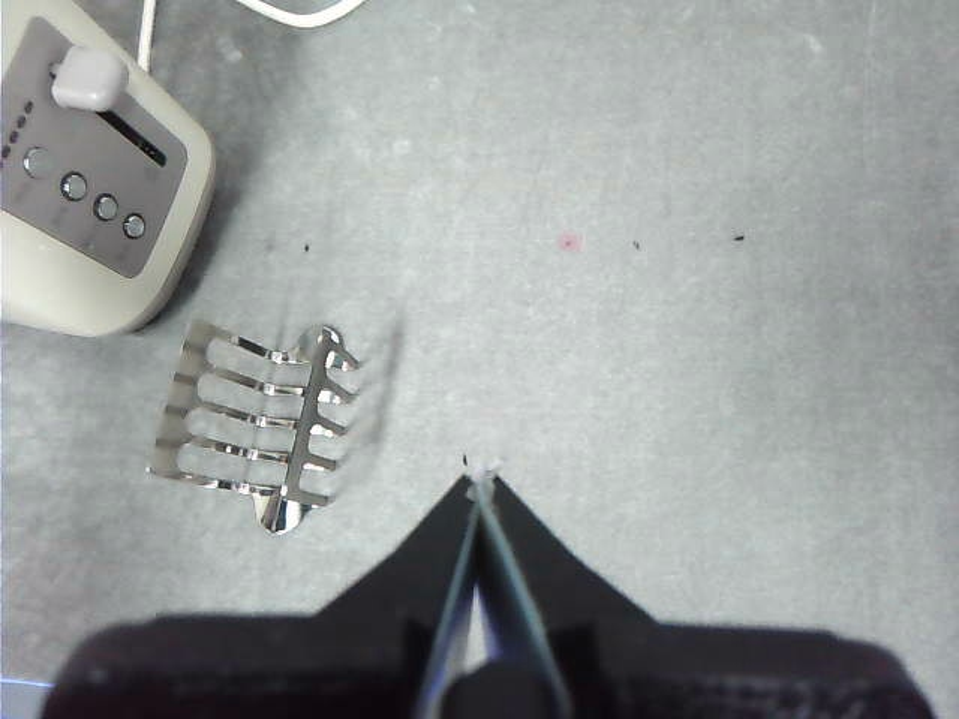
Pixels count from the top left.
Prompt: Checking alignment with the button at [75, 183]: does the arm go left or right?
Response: Compared with the jaws, the button at [75, 183] is off to the left.

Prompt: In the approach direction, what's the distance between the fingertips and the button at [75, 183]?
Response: Moving straight along its axis, the tool tip reaches the level of the button at [75, 183] after 8.3 inches.

